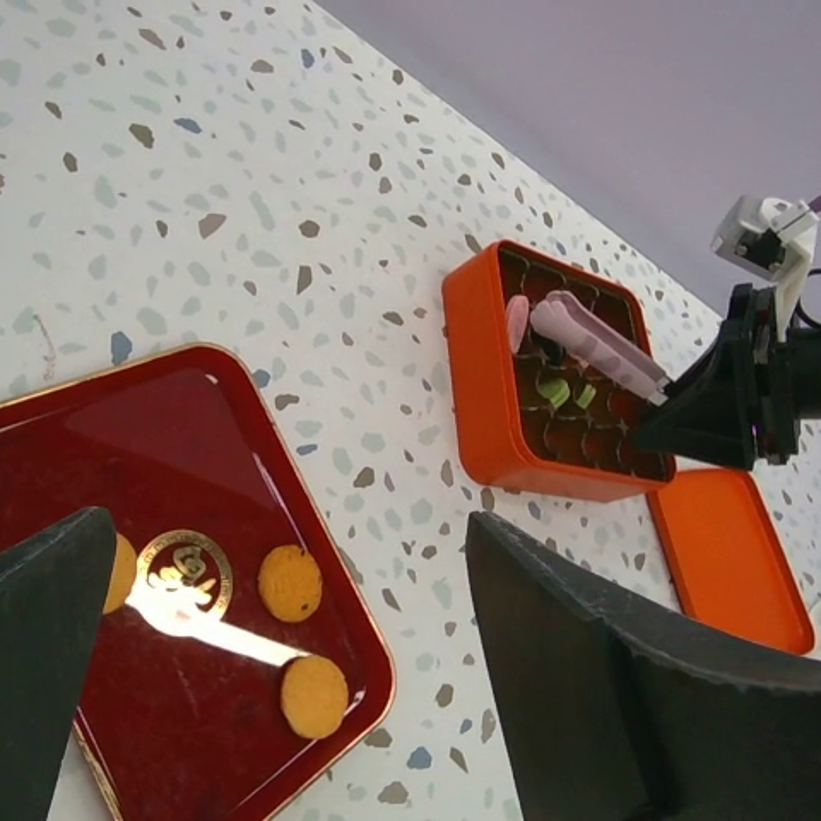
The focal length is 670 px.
Operator: To reach the red tray @ column 165, row 440, does the orange box @ column 507, row 452 need to go left or right, judging by the image?
Robot: Left
Operator: Seen in the photo, is the red tray @ column 165, row 440 positioned left or right of the orange cookie @ column 289, row 580?
Robot: Left
Operator: The orange cookie @ column 289, row 580 won't move. To reach it, does the red tray @ column 165, row 440 go up or down in the image?
Robot: Down
Operator: Quick check: if the gripper pushes 10cm straight ahead, do the fingertips stop short of the orange box @ column 507, row 452?
Robot: Yes
Operator: Compared to the orange cookie @ column 289, row 580, which way vertically is the orange box @ column 507, row 452 in the image, down or up?
Robot: Up
Operator: Would moving the gripper ahead by 5cm leave its fingertips short of the orange cookie @ column 289, row 580?
Robot: Yes
